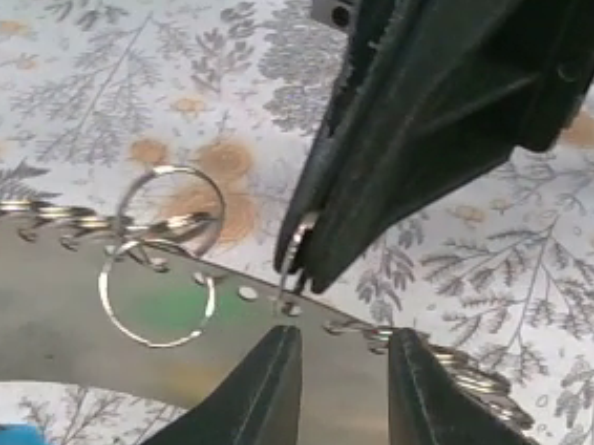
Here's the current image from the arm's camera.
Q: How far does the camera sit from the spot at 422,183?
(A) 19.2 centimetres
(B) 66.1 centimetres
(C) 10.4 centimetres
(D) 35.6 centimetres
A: (A) 19.2 centimetres
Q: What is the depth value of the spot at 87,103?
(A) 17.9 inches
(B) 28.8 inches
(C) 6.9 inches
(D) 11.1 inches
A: (A) 17.9 inches
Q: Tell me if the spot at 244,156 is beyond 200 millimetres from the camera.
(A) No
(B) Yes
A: (B) Yes
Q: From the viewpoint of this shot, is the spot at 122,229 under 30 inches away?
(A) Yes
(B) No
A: (A) Yes
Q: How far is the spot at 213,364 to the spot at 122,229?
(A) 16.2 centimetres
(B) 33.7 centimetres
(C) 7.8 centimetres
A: (C) 7.8 centimetres
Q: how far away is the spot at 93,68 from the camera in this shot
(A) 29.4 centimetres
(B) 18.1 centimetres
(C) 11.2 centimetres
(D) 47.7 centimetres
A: (D) 47.7 centimetres
